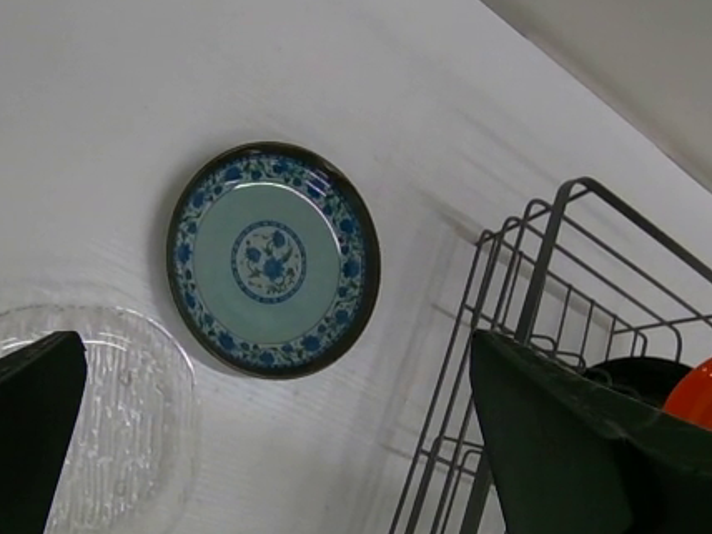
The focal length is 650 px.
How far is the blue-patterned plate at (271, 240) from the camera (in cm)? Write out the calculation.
Physical span ≈ 14.8 cm
Edges: (272, 143), (272, 376)
Apparent span = 376 - 143 = 233 px
Depth = focal length × physical span / apparent span = 650 × 14.8 / 233 = 41.3 cm
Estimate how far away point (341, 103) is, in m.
0.461
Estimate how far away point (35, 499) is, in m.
0.121
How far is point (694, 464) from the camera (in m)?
0.070
